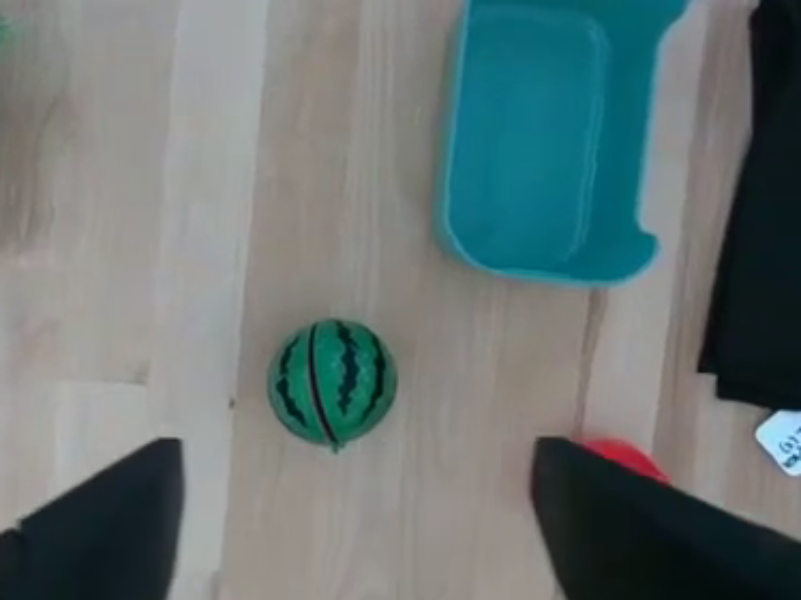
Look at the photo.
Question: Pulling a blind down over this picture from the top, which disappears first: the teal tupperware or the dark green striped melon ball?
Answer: the teal tupperware

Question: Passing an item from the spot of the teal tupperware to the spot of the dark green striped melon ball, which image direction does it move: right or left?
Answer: left

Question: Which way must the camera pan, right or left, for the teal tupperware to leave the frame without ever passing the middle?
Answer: left

